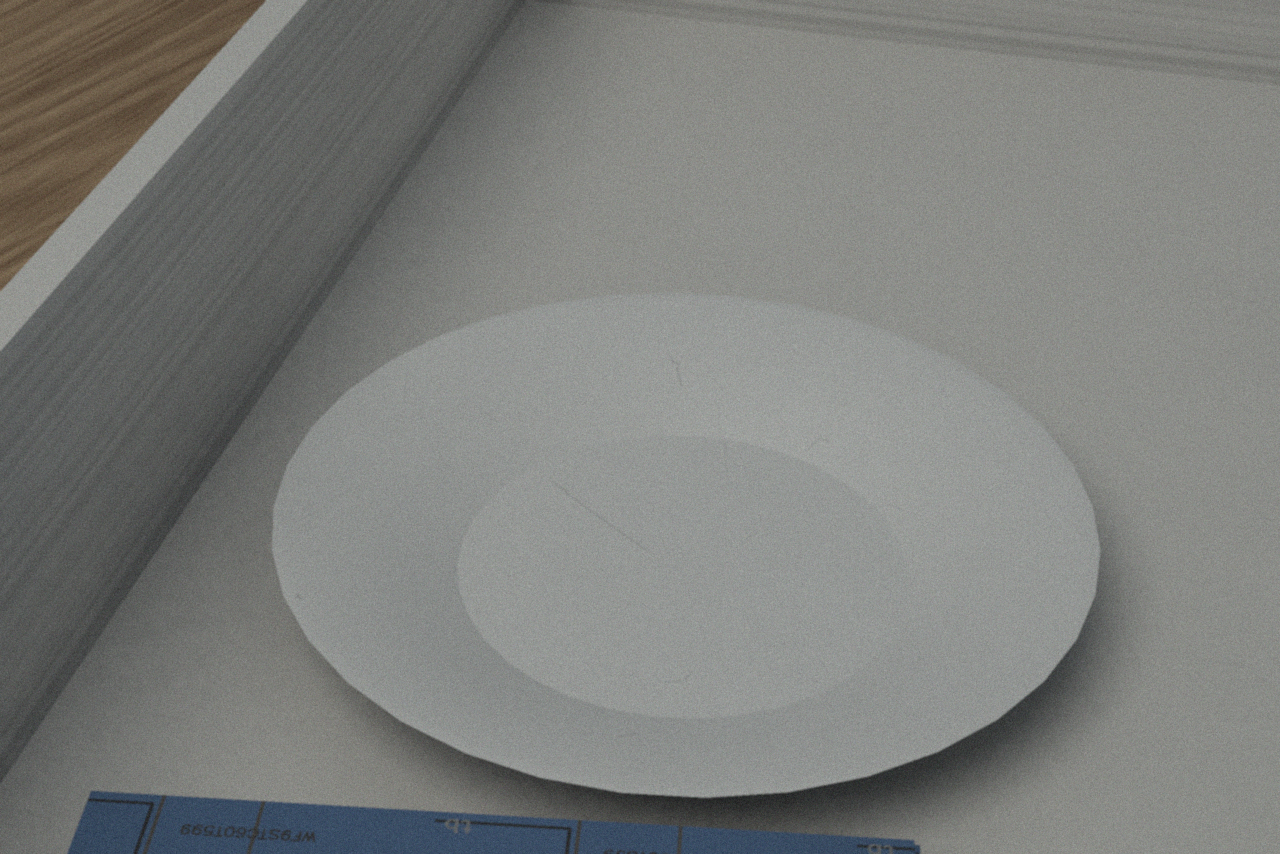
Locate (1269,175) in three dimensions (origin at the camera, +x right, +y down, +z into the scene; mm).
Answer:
(160, -64, 553)

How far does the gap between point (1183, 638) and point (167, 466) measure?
0.19m

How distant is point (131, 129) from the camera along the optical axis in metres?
0.57

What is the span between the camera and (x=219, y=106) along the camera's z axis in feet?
1.37

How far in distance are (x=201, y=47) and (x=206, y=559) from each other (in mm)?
237

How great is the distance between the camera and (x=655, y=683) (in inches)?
15.12

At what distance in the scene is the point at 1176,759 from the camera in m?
0.38

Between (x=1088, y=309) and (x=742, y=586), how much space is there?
0.14 m

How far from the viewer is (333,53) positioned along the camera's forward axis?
47.6 cm

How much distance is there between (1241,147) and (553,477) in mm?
233

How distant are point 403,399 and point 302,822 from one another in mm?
117

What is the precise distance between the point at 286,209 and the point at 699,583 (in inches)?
4.99

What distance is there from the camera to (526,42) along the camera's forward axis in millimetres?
609

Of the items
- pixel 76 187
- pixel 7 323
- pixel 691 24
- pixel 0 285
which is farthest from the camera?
pixel 691 24

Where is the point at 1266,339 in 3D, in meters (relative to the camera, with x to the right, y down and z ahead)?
(0.141, -0.020, 0.489)

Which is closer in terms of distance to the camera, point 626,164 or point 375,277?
point 375,277

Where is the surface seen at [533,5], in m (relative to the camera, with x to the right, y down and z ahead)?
(-0.031, -0.122, 0.630)

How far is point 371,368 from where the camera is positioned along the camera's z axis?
1.549 ft

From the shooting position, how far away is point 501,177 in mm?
544

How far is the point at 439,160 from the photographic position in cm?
55.1

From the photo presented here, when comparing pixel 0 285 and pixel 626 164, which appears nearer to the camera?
pixel 0 285

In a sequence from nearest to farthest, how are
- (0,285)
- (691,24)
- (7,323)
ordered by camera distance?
(7,323) < (0,285) < (691,24)
